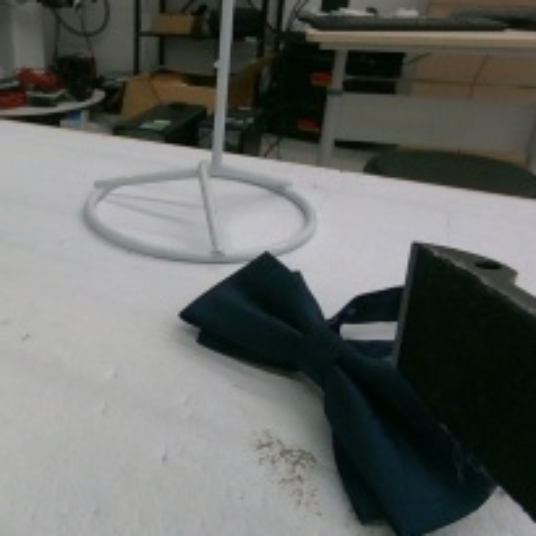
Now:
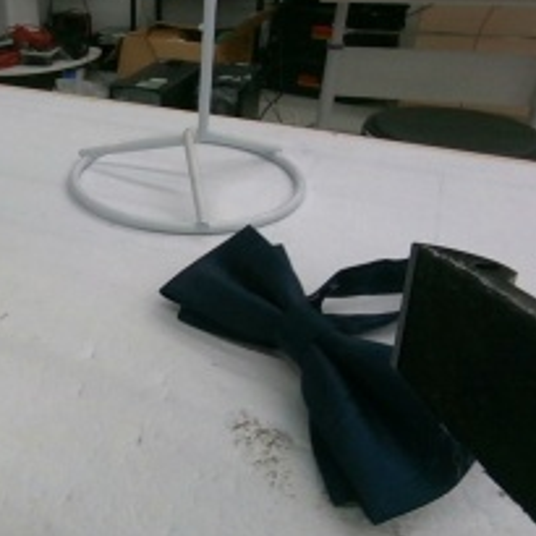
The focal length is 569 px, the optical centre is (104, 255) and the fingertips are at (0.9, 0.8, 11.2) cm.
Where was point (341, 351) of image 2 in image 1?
[363, 372]
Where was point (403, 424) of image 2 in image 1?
[428, 443]
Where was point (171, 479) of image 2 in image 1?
[198, 496]
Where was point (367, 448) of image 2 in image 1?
[393, 465]
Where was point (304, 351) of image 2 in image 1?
[326, 372]
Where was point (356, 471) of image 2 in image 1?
[383, 490]
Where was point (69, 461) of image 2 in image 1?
[95, 477]
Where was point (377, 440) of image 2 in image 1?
[402, 458]
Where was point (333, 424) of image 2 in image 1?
[358, 443]
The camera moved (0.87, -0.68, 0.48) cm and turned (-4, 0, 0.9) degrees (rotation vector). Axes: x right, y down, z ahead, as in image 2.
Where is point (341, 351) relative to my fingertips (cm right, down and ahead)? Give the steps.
In image 1: (363, 372)
Lens distortion: small
With the camera's turn undone = (363, 372) rotated by (4, 0, -0.9) degrees = (361, 327)
Disparity in y = 327 - 351 = -24 px
Pixels from centre = 327 - 255 = 72 px
Depth = (focal length × move down - pixels from centre × move ahead) / disparity = (569 × (-0.68) - 72 × 0.48) / (-24) = (-386.92 - 34.56) / (-24) = -421.48 / (-24) = 17.6 cm
Right of the camera = (x - centre x) × depth / focal length = (341 - 104) × 17.6 / 569 = 7.3 cm
Down from the camera = (y - centre y) × depth / focal length = (351 - 255) × 17.6 / 569 = 3.0 cm
Offset = (right, down, depth) - fingertips = (7.3, 3.0, 17.6) - (0.9, 0.8, 11.2) = (6.4, 2.2, 6.4) cm
If I closed now, would that point be between the fingertips? no
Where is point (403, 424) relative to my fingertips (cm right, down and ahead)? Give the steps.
In image 1: (428, 443)
Lens distortion: small
With the camera's turn undone = (428, 443) rotated by (4, 0, -0.9) degrees = (424, 395)
Disparity in y = 395 - 424 = -29 px
Pixels from centre = 395 - 255 = 140 px
Depth = (focal length × move down - pixels from centre × move ahead) / disparity = (569 × (-0.68) - 140 × 0.48) / (-29) = (-386.92 - 67.2) / (-29) = -454.12 / (-29) = 15.7 cm
Right of the camera = (x - centre x) × depth / focal length = (403 - 104) × 15.7 / 569 = 8.3 cm
Down from the camera = (y - centre y) × depth / focal length = (424 - 255) × 15.7 / 569 = 4.7 cm
Offset = (right, down, depth) - fingertips = (8.3, 4.7, 15.7) - (0.9, 0.8, 11.2) = (7.4, 3.9, 4.5) cm
If I closed now, would that point be between the fingertips? no
